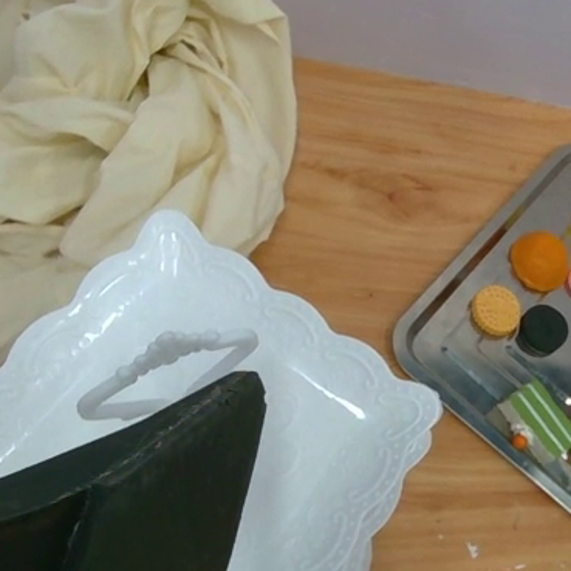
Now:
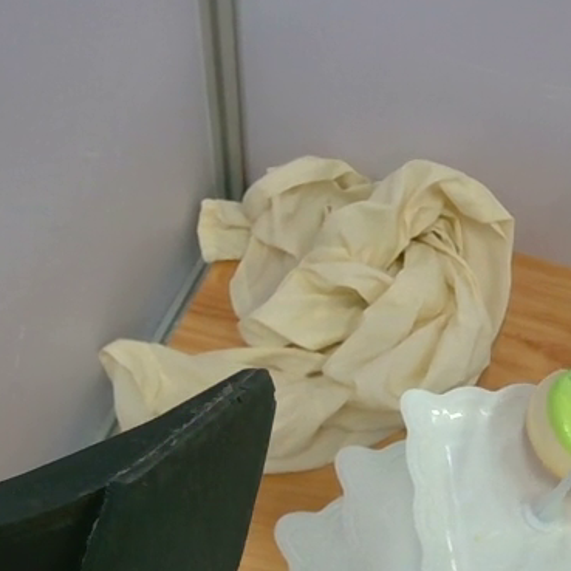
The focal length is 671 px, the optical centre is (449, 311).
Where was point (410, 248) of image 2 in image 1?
[154, 67]
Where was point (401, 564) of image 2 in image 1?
hidden
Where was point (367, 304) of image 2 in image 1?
[105, 152]
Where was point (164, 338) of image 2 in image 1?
out of view
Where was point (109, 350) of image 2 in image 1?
out of view
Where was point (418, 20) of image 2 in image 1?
out of view
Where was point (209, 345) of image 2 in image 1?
out of view
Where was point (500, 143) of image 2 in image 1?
out of view
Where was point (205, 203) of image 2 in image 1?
out of view
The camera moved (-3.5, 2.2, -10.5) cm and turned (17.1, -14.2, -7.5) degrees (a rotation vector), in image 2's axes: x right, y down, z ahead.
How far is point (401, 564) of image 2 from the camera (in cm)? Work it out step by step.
In image 1: hidden, so can't triangulate
Estimated depth ≈ 43.0 cm
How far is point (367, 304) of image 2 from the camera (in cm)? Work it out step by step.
In image 1: (105, 152)
Lens distortion: small
Without the rotation = (105, 152) rotated by (-17.1, 14.2, 7.5) degrees = (310, 332)
Parallax in x = 310 - 367 = -57 px
Pixels from centre = 310 - 449 = -139 px
Depth = (focal length · move right - pixels from centre · move ahead) / parallax = (671 · (-3.5) - (-139) · (-10.5)) / (-57) = (-2348.5 - 1459.5) / (-57) = -3808 / (-57) = 66.8 cm
